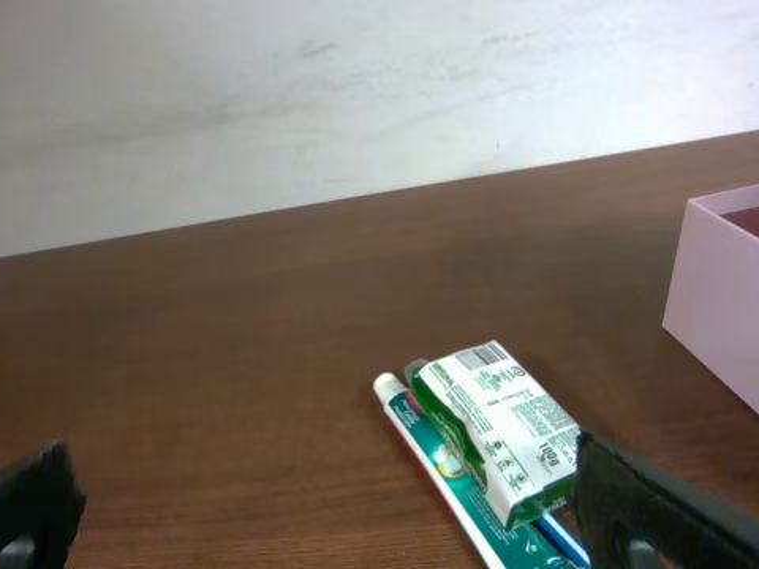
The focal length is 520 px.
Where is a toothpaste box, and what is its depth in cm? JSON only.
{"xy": [503, 421], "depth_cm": 24.5}
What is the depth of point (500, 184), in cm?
57.9
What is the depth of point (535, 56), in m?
0.534
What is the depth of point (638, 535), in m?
0.077
